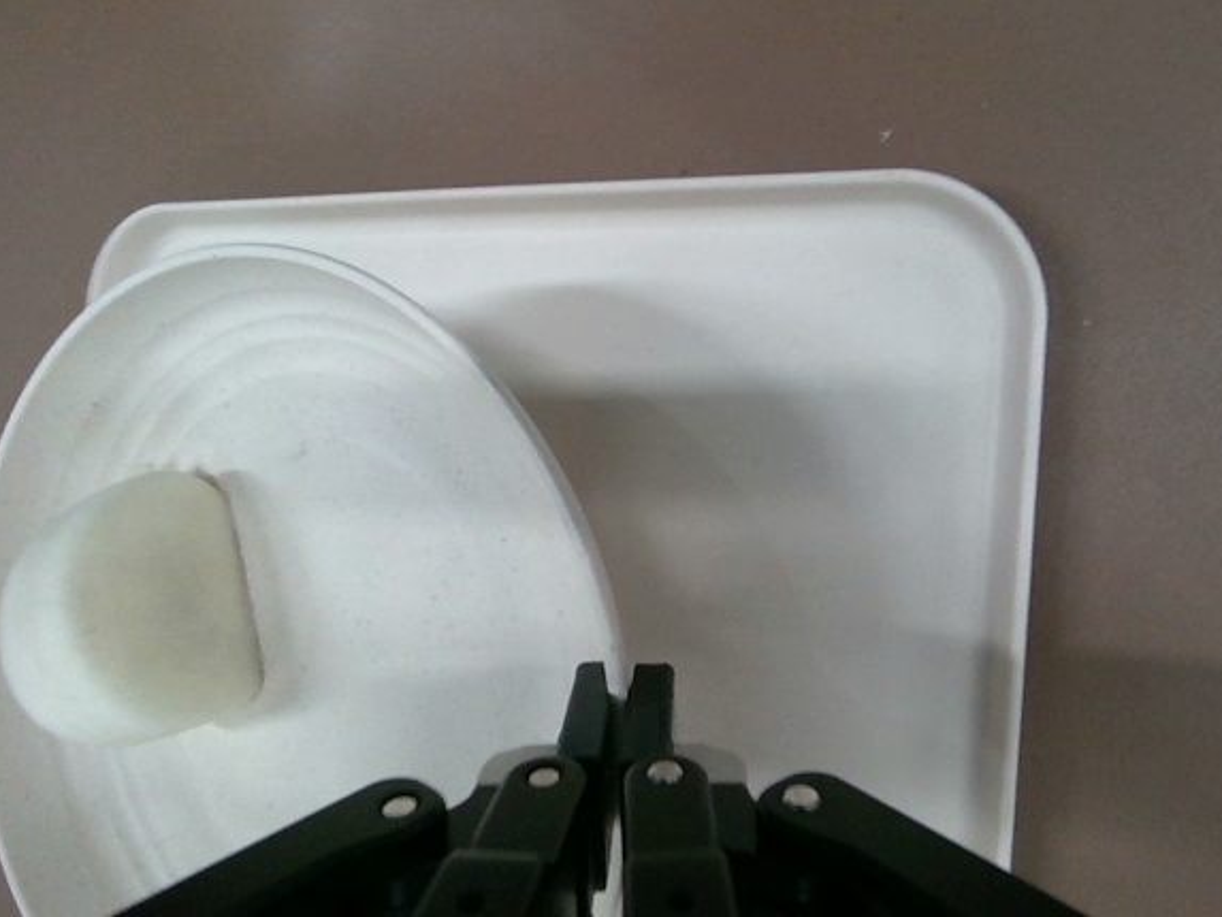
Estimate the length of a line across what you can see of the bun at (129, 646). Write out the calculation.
Actual size ≈ 5.5 cm
Endpoints: (97, 493), (149, 740)
Size in the image = sqrt((149 - 97)^2 + (740 - 493)^2) = 252 px
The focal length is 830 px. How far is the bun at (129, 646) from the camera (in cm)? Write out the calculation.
Distance = focal length * actual size / size in the image = 830 * 5.5 / 252 = 18.1 cm
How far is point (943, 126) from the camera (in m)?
0.200
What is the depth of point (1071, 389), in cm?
18.9
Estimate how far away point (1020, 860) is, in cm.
19.0
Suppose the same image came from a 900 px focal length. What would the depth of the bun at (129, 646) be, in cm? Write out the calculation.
Distance = focal length * actual size / size in the image = 900 * 5.5 / 252 = 19.6 cm
